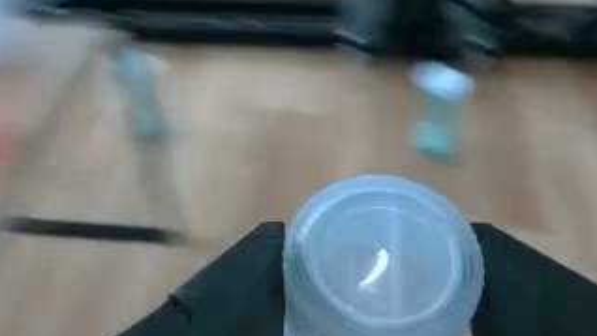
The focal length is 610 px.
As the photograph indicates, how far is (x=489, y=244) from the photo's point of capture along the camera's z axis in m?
0.095

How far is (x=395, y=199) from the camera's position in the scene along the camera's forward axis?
0.329 ft

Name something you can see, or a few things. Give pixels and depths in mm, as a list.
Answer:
- cap (378, 252): 97 mm

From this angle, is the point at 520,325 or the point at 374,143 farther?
the point at 374,143

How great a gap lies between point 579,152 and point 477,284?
379 millimetres

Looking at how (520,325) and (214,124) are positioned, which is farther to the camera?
(214,124)

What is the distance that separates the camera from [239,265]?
3.40 inches

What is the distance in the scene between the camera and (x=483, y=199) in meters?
0.400

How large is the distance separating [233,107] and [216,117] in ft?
0.054

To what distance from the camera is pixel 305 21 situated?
549mm

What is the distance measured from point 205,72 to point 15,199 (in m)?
0.332

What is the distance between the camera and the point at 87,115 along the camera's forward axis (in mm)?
485

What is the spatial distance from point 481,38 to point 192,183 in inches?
10.60

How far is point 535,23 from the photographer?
510 millimetres

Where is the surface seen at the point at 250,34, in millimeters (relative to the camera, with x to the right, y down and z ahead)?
(-42, -120, 546)

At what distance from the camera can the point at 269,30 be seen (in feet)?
1.779

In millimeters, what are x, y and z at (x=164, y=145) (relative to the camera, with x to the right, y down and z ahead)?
(-99, -17, 456)

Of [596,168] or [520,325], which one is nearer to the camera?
[520,325]
